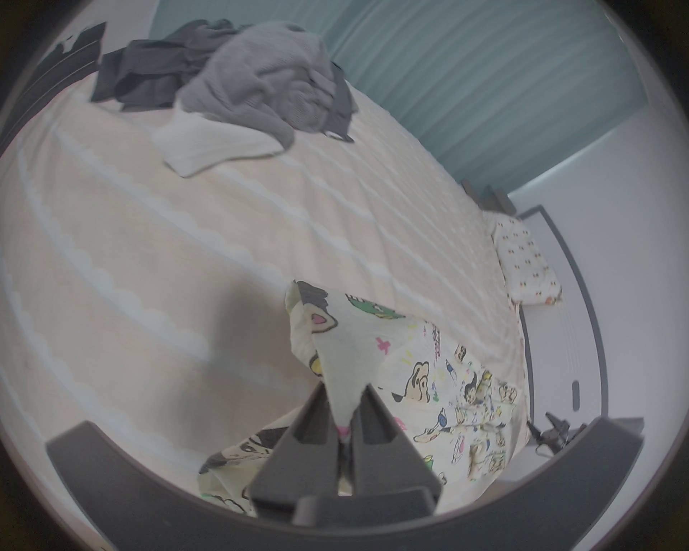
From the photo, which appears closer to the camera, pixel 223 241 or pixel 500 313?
pixel 223 241

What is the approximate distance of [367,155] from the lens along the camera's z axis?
1.188 feet

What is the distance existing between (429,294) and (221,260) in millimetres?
287

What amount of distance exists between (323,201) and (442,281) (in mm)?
261

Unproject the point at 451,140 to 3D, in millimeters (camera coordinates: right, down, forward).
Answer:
(763, -956, 1022)

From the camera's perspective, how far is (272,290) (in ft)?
0.495

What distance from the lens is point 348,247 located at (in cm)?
22.0

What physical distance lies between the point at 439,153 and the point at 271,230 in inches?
59.06

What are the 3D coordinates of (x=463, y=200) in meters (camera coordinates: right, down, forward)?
(0.617, -0.387, 0.820)

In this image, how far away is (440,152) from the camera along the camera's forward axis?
3.679ft

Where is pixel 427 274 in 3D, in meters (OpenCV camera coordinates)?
(0.145, -0.001, 0.304)

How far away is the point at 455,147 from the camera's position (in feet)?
3.453

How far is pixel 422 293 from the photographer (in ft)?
0.903

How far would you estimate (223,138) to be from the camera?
13.8 centimetres

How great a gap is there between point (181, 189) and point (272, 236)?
0.334 feet

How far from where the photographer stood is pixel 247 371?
11.6 cm

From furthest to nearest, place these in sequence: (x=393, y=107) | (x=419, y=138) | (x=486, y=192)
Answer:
(x=486, y=192)
(x=419, y=138)
(x=393, y=107)

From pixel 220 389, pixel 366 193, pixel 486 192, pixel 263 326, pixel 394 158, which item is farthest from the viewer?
pixel 486 192

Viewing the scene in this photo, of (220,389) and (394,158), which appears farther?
(394,158)

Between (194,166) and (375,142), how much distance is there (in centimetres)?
45.6

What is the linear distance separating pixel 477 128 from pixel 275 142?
4.876 feet

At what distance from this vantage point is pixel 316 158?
0.256m
